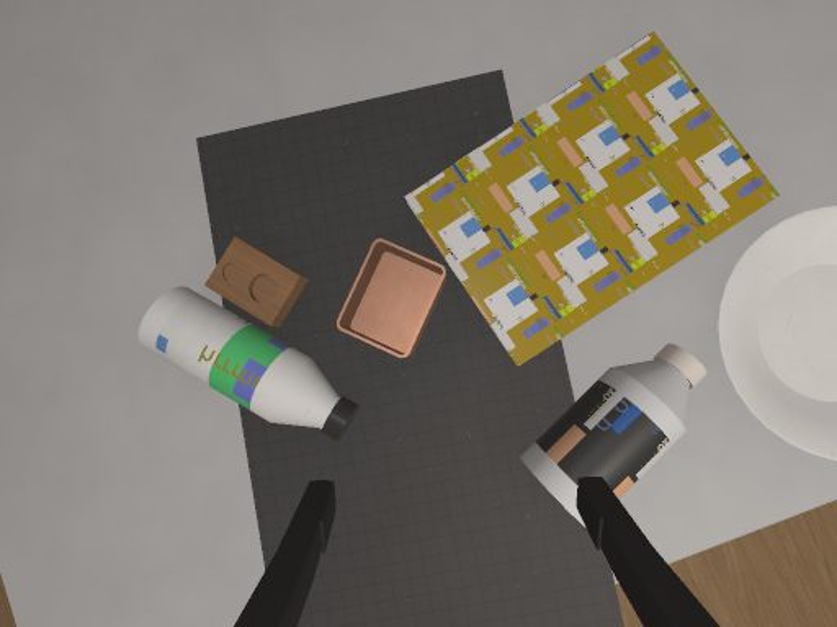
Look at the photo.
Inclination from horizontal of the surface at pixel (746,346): 28°
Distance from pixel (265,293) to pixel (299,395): 9.0 centimeters
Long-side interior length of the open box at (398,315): 6.6 centimeters
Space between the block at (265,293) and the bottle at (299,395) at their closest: 0.5 centimeters
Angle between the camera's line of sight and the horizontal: 84°
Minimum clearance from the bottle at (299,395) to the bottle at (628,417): 11.8 centimeters
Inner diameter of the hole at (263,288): 2.2 centimeters
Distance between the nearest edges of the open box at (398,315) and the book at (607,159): 0.7 centimeters
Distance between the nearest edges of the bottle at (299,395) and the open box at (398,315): 3.1 centimeters
